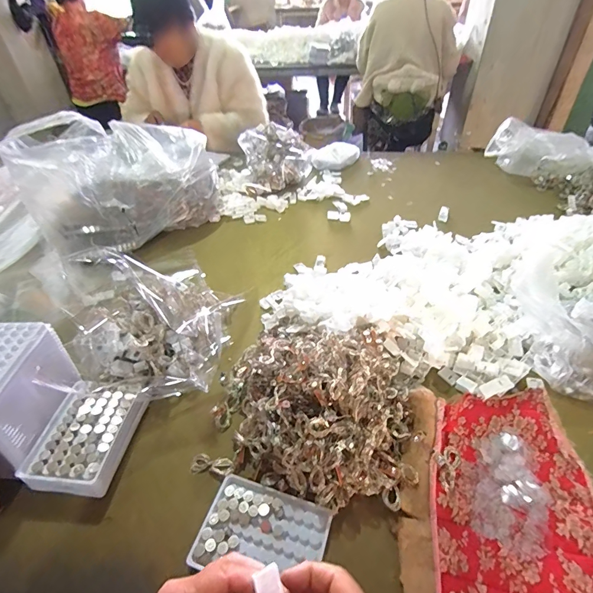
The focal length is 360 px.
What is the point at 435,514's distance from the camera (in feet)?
1.262

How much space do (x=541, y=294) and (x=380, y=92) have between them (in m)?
1.877

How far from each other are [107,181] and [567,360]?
0.886m

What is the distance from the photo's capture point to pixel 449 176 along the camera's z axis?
104.8 cm

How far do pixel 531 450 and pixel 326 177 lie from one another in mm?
812

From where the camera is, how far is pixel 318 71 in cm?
246.6

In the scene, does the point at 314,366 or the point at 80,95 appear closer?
the point at 314,366

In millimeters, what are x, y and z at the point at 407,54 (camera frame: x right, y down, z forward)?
(615, -1347, 2021)

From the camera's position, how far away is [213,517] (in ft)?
1.309

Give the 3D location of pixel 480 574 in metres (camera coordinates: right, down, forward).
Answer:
(0.177, 0.268, 0.351)

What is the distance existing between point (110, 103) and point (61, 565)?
2.483 meters

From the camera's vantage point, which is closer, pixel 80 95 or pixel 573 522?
pixel 573 522

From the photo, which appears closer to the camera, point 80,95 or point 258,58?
point 80,95

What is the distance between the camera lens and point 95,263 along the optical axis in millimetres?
788

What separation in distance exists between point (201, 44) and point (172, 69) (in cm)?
13.1

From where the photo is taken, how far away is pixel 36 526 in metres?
0.398

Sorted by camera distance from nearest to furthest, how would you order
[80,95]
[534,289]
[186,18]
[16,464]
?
[16,464]
[534,289]
[186,18]
[80,95]

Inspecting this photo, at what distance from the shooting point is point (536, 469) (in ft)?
1.382

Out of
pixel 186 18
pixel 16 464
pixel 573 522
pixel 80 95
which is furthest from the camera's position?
pixel 80 95

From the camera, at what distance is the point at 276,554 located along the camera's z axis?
0.372 m

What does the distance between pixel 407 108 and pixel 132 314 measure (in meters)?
2.051

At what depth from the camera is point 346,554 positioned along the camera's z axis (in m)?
0.371

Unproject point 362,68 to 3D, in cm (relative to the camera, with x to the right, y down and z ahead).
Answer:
(40.0, -136.9, 218.8)
